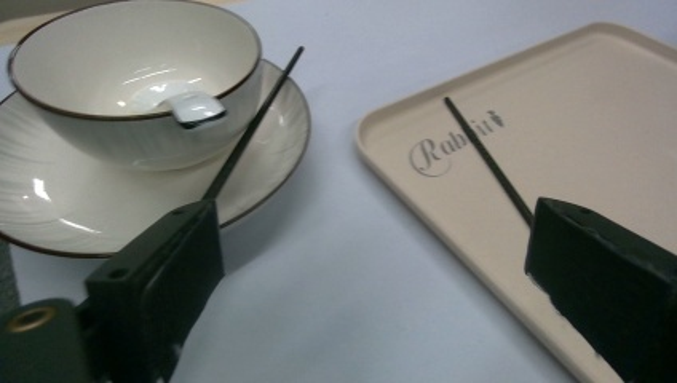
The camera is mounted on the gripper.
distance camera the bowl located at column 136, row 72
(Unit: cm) Roughly 21.5 centimetres.
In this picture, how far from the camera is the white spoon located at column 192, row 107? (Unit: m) 0.132 metres or so.
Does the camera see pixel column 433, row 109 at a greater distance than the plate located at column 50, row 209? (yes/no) yes
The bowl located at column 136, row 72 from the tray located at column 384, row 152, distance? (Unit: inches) Close to 6.6 inches.
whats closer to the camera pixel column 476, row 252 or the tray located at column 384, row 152 Going with pixel column 476, row 252.
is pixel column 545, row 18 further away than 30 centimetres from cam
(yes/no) yes
